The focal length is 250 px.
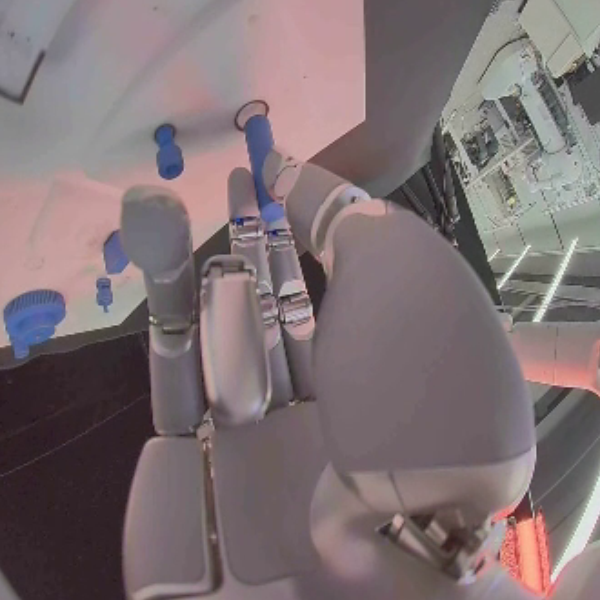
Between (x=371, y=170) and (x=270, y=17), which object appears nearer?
(x=270, y=17)

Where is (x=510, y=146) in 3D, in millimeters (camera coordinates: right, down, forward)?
(2680, -1518, 2130)

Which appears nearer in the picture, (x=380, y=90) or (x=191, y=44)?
(x=191, y=44)

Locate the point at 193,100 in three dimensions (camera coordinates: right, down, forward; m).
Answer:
(-0.056, -0.076, 0.100)

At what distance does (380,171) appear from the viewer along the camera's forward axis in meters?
0.395

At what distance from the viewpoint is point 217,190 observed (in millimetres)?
183

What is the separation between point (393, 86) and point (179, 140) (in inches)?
7.35

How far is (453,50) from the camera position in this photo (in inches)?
6.15

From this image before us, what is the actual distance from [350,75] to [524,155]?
3.637m

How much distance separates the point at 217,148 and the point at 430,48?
0.190 meters

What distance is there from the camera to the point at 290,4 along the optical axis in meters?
0.079

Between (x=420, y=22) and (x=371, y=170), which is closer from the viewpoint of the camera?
(x=420, y=22)

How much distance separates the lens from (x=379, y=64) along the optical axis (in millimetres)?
143

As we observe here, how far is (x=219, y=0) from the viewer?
0.211 ft

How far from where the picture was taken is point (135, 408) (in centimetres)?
71.4

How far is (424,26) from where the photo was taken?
0.119m

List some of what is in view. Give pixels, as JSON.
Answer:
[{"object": "blue peg", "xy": [259, 157]}]

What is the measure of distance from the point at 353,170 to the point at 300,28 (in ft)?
0.787
